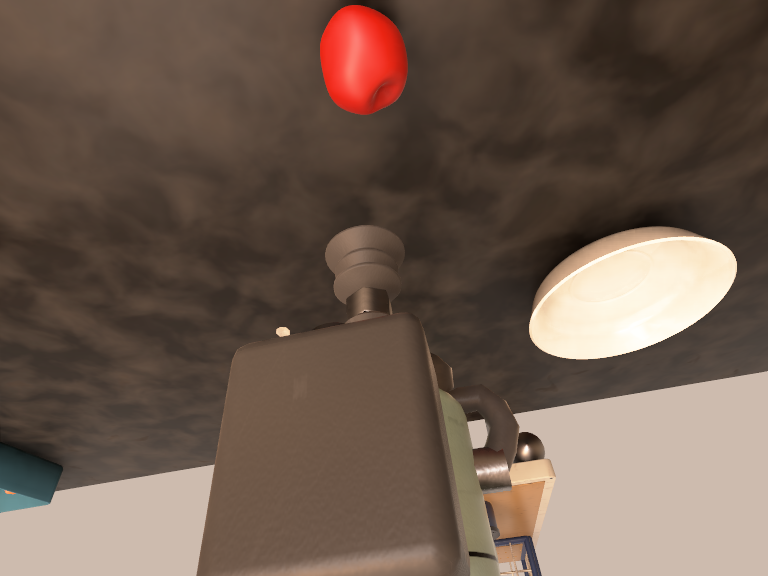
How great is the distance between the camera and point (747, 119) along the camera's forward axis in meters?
0.275

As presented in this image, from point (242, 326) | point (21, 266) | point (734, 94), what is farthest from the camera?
point (242, 326)

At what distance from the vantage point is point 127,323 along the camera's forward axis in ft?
1.247

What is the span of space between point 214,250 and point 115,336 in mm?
156

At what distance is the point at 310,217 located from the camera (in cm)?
30.6

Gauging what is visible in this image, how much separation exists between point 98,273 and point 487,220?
0.300 meters

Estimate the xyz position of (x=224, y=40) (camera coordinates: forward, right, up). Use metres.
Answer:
(0.216, -0.080, 0.124)

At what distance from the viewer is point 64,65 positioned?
0.218 metres

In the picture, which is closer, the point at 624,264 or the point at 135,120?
the point at 135,120

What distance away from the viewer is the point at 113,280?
1.109 feet

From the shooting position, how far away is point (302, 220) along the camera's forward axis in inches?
12.12

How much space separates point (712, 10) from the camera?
224 millimetres

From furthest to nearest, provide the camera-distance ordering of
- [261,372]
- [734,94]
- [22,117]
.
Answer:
[734,94] > [22,117] > [261,372]

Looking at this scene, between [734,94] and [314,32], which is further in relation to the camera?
[734,94]

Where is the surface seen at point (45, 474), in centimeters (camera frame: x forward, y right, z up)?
(58.0, -45.7, -25.2)

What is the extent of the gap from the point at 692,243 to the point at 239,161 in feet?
1.115

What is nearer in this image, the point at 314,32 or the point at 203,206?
the point at 314,32

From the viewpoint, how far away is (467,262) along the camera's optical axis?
0.356 metres

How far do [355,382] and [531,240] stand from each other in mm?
311

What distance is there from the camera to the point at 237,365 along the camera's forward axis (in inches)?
2.66

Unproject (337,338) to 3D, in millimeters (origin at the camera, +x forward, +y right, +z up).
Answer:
(66, -7, -8)

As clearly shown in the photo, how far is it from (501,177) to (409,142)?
0.071 m

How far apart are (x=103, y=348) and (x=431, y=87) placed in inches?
14.76
